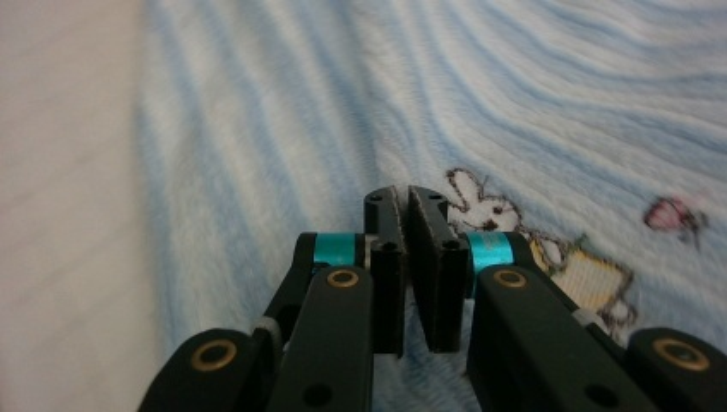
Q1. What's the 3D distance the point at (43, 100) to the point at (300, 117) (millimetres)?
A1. approximately 114 millimetres

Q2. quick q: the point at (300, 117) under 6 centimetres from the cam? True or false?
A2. false

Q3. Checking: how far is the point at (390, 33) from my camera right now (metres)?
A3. approximately 0.152 metres

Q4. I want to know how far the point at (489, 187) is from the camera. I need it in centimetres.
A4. approximately 11.8 centimetres

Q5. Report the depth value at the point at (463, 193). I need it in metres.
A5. approximately 0.115 metres

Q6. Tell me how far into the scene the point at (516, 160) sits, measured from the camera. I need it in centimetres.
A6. approximately 12.1 centimetres

